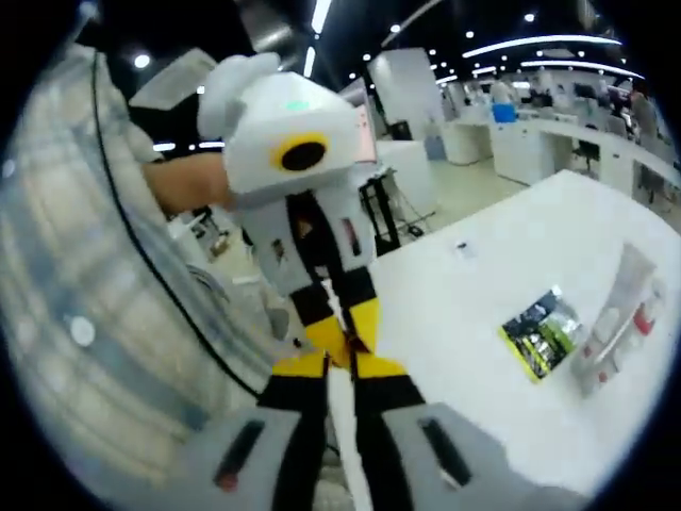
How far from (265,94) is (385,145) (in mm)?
2389

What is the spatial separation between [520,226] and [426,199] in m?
1.671

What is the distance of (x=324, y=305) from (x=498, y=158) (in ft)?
9.961

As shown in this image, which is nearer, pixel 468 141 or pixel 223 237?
pixel 468 141

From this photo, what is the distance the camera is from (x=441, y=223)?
1.892 m

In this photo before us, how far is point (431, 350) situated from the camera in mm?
297

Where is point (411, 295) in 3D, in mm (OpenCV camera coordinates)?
(134, 80, 409)

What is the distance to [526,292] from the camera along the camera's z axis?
29.1 centimetres

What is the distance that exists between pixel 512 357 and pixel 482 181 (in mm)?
2805

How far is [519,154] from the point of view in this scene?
5.622 feet

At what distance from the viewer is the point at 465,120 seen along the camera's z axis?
2.426 metres

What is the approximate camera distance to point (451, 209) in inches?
80.05

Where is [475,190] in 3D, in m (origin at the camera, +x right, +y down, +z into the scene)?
(1.558, -0.742, 2.185)

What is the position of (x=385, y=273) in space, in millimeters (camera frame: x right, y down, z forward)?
(100, 44, 495)

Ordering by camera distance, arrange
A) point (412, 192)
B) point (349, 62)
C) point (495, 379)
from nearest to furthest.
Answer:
point (495, 379)
point (412, 192)
point (349, 62)

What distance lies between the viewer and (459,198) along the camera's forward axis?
2.158 meters

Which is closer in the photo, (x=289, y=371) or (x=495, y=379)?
(x=289, y=371)

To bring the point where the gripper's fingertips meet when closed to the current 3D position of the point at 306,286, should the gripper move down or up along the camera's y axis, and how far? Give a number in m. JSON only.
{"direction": "up", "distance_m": 0.035}

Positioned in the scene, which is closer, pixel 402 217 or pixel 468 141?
pixel 402 217

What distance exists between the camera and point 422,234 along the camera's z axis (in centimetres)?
184.1

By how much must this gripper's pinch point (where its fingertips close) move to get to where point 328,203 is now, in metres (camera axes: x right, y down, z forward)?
(-0.020, -0.088, 0.015)

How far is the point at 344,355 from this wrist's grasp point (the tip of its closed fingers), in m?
0.014

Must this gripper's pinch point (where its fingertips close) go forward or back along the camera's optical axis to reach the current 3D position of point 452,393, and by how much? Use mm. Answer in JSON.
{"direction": "forward", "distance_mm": 98}

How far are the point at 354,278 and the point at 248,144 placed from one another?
98 mm

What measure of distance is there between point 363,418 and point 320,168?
114mm

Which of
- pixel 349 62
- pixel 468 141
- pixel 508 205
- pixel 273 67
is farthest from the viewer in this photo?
pixel 349 62

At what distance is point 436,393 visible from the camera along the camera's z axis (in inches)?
9.32
